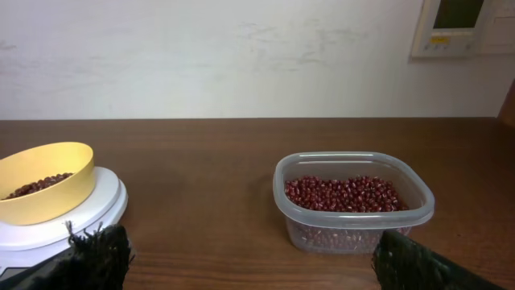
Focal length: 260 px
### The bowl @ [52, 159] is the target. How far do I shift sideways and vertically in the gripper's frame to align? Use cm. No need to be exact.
Left: 28 cm, down: 9 cm.

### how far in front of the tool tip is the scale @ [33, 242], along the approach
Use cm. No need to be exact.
13 cm.

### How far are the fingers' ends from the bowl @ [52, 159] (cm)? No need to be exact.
38 cm.

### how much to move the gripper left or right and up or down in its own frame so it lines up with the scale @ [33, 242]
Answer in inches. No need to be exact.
Left: 9 in, down: 5 in.

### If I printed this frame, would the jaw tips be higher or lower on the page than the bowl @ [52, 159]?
Lower.

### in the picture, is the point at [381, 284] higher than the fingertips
No.

